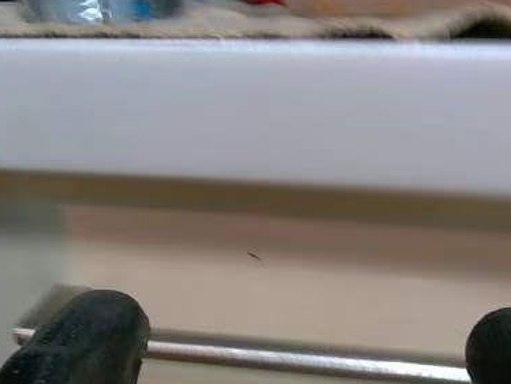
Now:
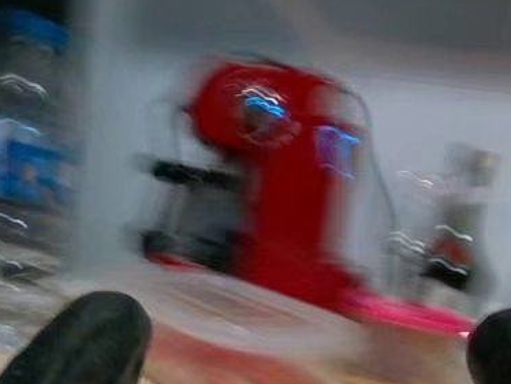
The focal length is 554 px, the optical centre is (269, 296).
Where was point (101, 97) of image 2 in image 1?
out of view
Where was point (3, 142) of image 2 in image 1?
out of view
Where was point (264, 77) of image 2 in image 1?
out of view
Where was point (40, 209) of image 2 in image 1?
out of view
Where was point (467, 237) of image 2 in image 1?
out of view
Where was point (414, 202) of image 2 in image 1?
out of view
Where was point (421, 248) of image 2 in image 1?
out of view
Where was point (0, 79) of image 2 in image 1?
out of view
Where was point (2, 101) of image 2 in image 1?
out of view
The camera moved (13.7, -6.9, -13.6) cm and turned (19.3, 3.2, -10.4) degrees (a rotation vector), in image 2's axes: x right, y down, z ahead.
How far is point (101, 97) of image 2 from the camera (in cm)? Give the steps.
In image 1: out of view, so can't triangulate
Depth ≈ 84.7 cm
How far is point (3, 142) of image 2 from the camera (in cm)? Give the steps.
In image 1: out of view, so can't triangulate
Depth ≈ 31.8 cm
